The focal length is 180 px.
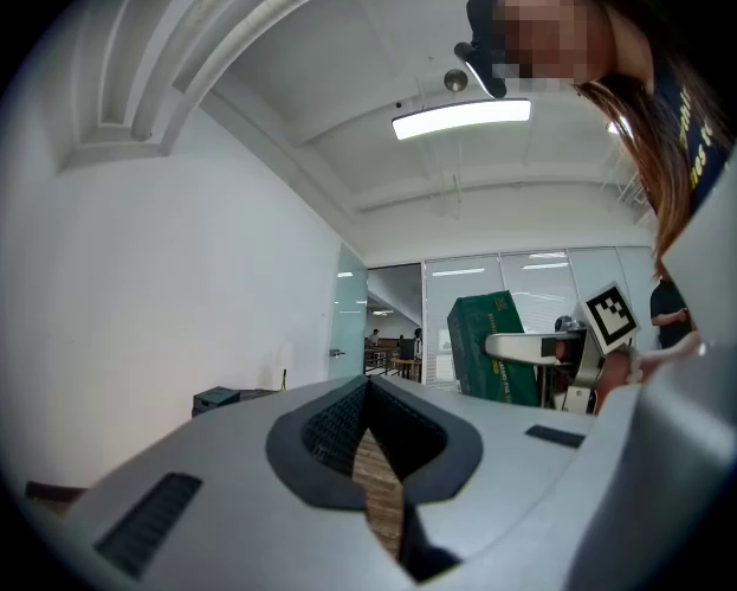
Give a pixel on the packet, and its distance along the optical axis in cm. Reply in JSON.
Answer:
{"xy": [472, 333], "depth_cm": 19.3}

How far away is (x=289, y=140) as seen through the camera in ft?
4.91

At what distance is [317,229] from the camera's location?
73.39 inches

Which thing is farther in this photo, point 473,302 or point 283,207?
point 283,207

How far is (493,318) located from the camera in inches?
7.47

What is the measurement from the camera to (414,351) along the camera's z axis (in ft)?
12.50

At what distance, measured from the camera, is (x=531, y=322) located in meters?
1.77

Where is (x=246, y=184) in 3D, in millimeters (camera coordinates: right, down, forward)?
(-929, -844, 1066)

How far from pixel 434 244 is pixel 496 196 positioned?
4.371ft

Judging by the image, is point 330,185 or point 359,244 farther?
point 359,244

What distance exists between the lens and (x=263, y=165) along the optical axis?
1.17 m

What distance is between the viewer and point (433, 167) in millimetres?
2067

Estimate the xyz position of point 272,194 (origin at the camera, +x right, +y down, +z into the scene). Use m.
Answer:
(-0.825, -0.864, 1.301)

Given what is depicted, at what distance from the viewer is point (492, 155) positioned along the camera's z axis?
66.96 inches

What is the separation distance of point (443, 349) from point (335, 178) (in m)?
2.83

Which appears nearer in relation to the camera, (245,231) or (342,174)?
(245,231)

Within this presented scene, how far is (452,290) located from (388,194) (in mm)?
1723

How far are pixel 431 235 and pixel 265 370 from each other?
8.813ft
